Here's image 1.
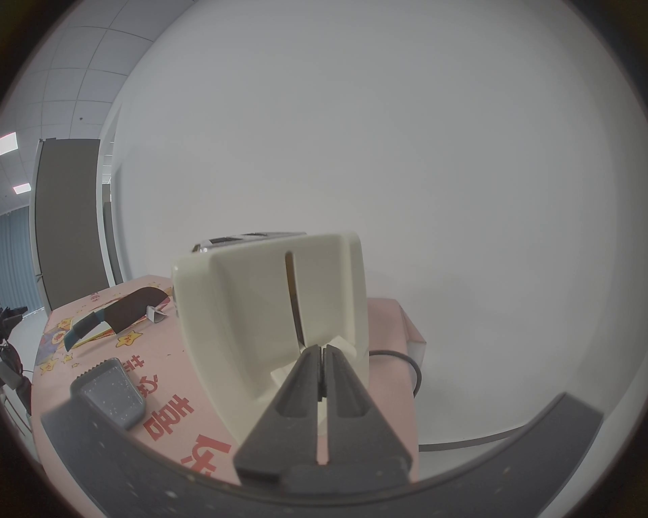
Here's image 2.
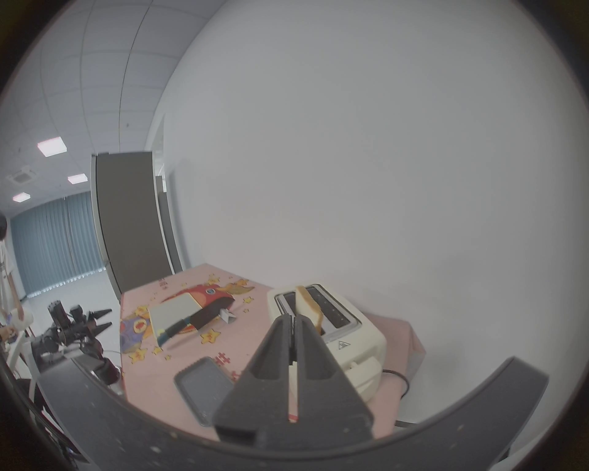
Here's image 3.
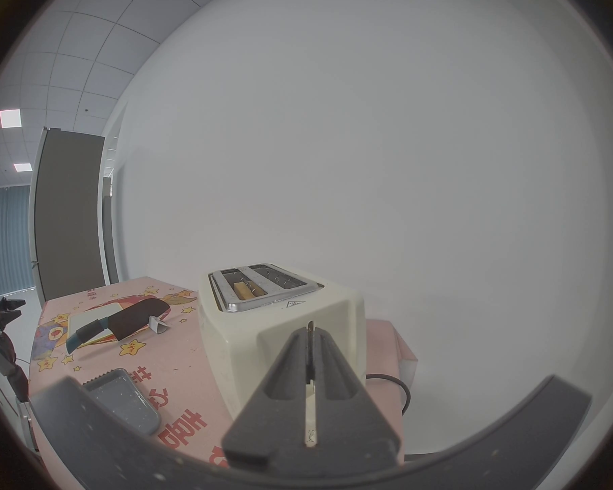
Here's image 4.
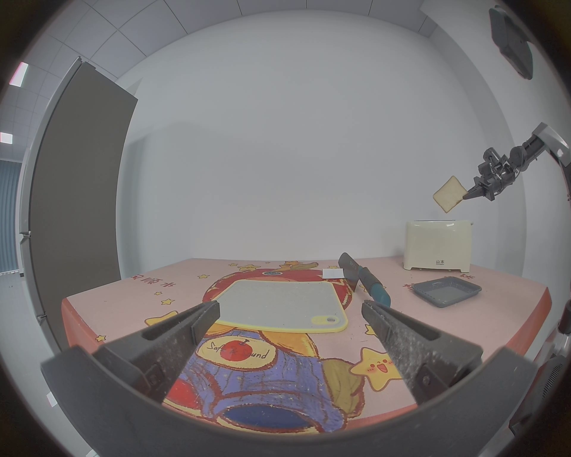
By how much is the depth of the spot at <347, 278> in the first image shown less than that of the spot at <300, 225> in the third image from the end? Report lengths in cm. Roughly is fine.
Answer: 38 cm
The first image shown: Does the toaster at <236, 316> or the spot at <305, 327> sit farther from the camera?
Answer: the spot at <305, 327>
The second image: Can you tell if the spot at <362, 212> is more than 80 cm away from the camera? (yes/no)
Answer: no
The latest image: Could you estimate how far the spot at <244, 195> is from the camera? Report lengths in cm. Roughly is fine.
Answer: 63 cm
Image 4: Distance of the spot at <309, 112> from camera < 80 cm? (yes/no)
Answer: yes
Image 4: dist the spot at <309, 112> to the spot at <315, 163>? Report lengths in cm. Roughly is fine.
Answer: 24 cm
